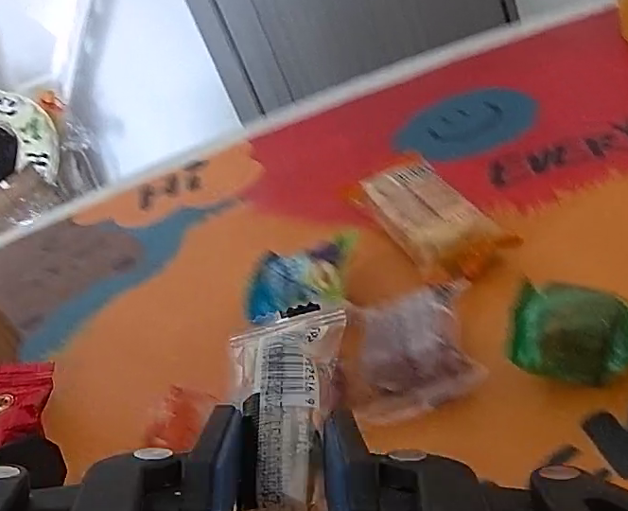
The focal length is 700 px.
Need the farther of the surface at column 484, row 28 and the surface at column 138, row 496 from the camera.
surface at column 484, row 28
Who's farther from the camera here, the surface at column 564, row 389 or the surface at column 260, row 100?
surface at column 260, row 100
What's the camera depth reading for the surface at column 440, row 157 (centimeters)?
41.7
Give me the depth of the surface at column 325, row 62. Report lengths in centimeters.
197.4
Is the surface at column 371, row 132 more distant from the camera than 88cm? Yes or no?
no
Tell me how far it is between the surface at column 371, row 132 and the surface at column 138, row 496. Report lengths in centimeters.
41.1
